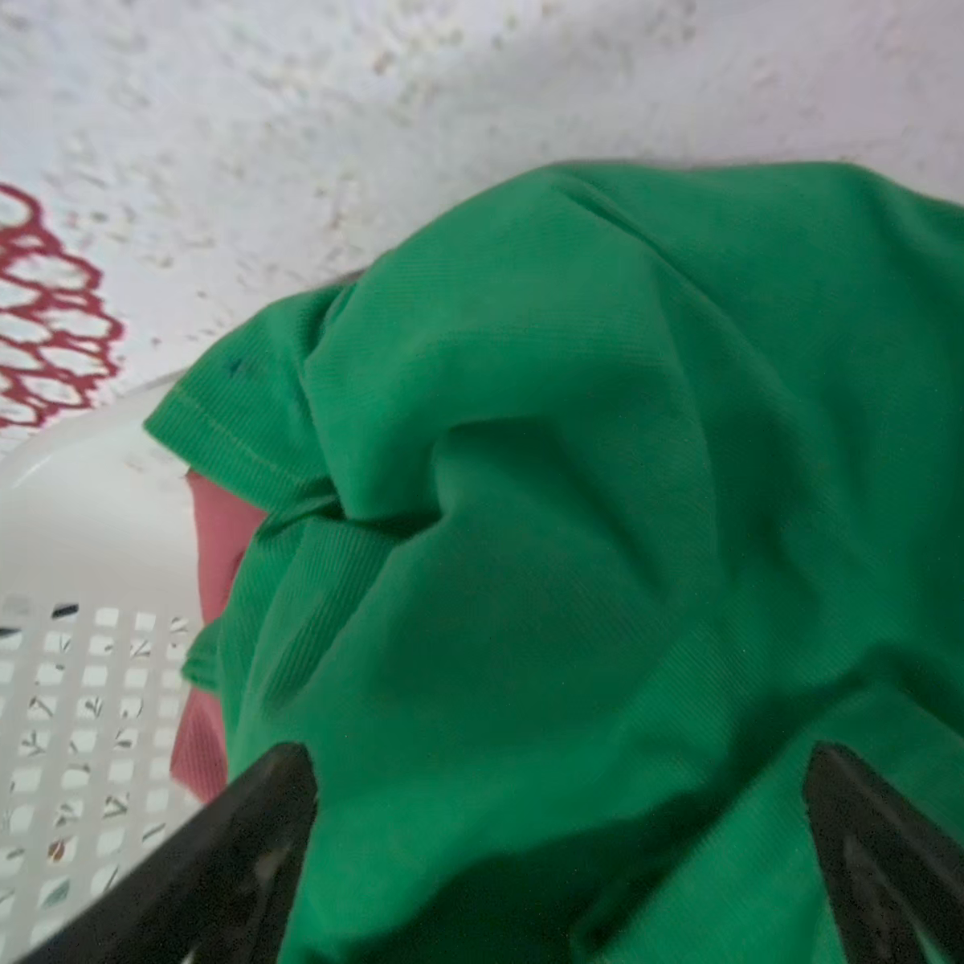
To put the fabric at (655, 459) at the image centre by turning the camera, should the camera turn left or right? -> Right
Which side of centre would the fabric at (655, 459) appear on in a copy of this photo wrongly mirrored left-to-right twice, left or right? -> Right
